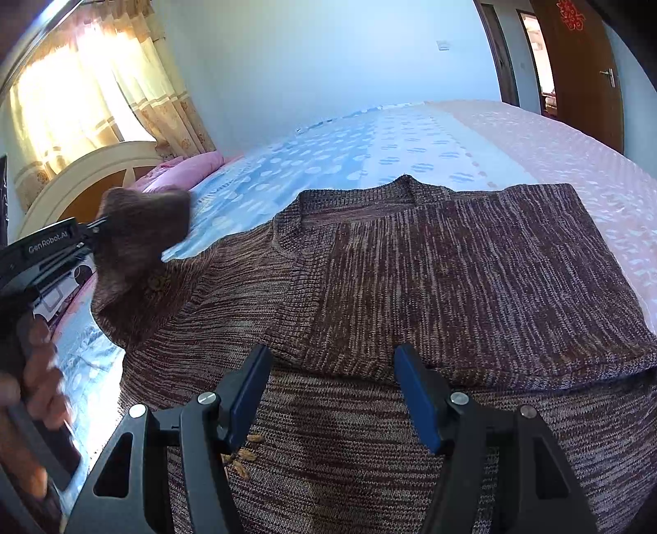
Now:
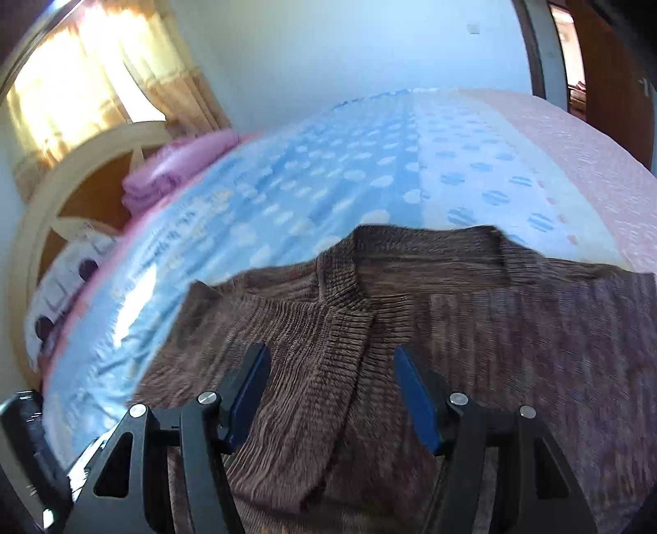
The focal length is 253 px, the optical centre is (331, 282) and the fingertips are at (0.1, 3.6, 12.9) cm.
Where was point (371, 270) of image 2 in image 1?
[313, 220]
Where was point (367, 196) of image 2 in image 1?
[319, 181]
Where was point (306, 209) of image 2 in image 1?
[273, 197]
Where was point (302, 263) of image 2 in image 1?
[262, 224]
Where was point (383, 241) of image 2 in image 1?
[323, 201]
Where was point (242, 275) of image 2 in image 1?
[218, 240]
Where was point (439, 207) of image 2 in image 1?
[374, 179]
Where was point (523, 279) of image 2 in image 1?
[428, 202]
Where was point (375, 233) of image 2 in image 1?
[317, 196]
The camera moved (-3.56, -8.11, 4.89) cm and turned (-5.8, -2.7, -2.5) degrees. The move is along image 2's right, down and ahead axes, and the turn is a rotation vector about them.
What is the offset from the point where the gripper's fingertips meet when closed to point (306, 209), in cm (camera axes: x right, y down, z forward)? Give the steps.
Same point in image 1: (273, 197)
Lens distortion: too large to triangulate
Depth: about 31.8 cm
Right of the camera: about -3.2 cm
Down from the camera: about -9.6 cm
Offset = (right, down, depth) - fingertips = (-3.2, -9.6, 31.8) - (0.1, 3.6, 12.9) = (-3.3, -13.2, 18.9) cm
Between the fingers? no
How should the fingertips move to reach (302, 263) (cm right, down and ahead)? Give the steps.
Same point in image 1: (262, 224)
Lens distortion: small
Without the rotation = (262, 224) rotated by (5.8, 2.7, 2.5) degrees = (276, 194)
Parallax in y = 194 - 263 = -69 px
Pixels from centre = 194 - 282 = -88 px
Depth = (focal length * move down - pixels from centre * move ahead) / parallax = (253 * (-8.11) - (-88) * 4.89) / (-69) = (-2051.83 - (-430.32)) / (-69) = -1621.51 / (-69) = 23.5 cm
Right of the camera = (x - centre x) * depth / focal length = (302 - 331) * 23.5 / 253 = -2.7 cm
Down from the camera = (y - centre y) * depth / focal length = (263 - 282) * 23.5 / 253 = -1.8 cm
Offset = (right, down, depth) - fingertips = (-2.7, -1.8, 23.5) - (0.1, 3.6, 12.9) = (-2.8, -5.4, 10.6) cm
Between the fingers? no
